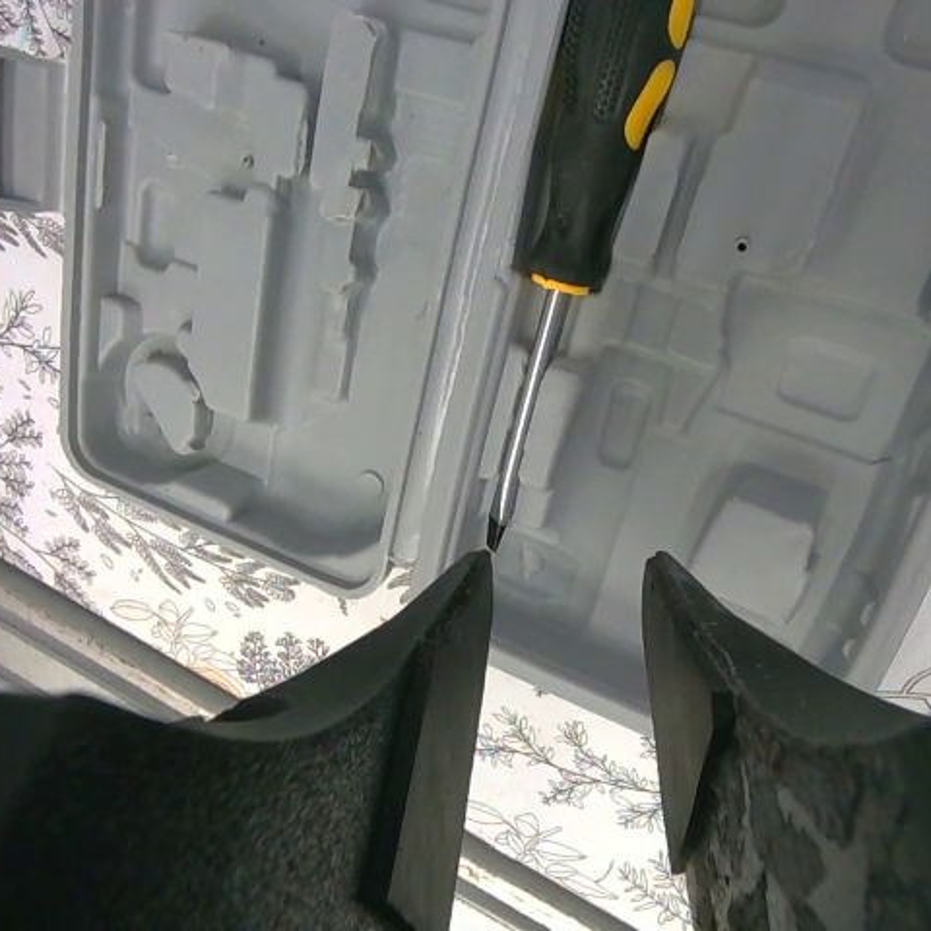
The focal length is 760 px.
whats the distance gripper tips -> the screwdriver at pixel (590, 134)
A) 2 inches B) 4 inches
B) 4 inches
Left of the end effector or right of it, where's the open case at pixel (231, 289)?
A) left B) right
A) left
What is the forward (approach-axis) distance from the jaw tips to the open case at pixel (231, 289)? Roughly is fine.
4 inches.
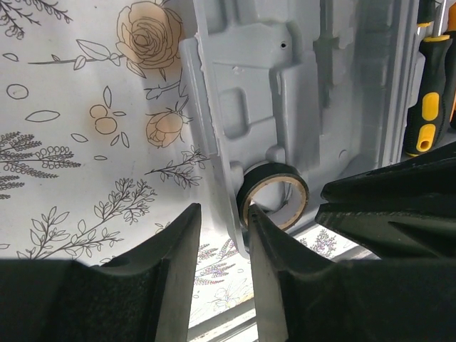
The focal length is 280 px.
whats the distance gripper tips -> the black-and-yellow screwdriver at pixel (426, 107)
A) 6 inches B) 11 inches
A) 6 inches
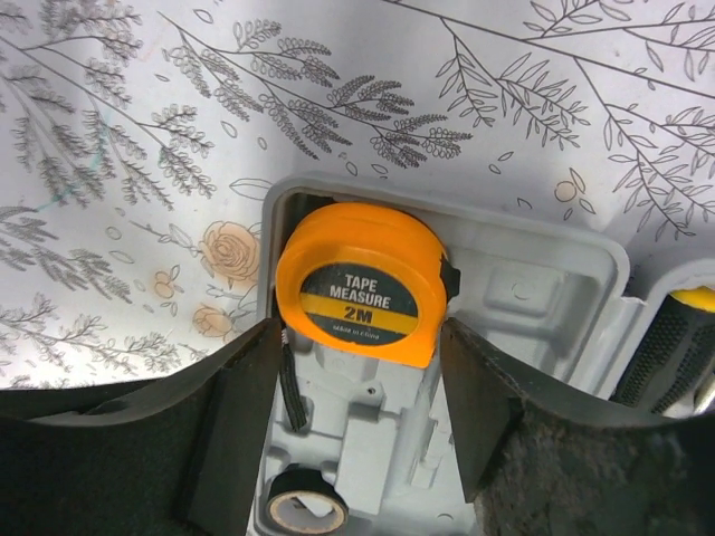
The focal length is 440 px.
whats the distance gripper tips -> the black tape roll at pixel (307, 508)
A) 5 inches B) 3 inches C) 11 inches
A) 5 inches
